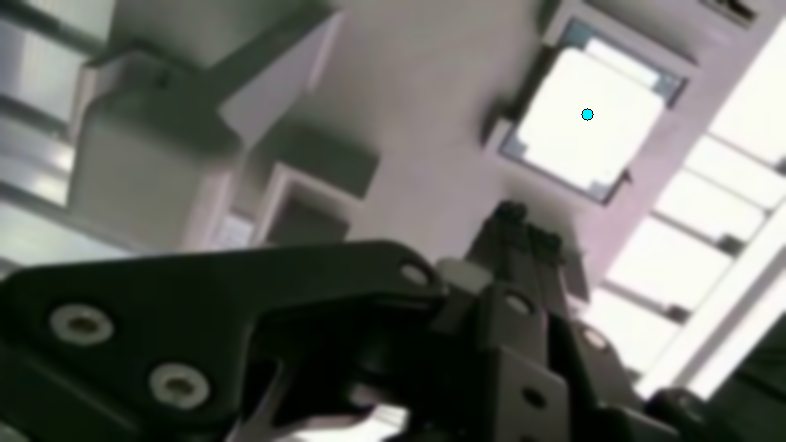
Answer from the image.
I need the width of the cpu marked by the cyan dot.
~4 centimeters.

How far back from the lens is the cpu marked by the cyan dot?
~25 centimeters.

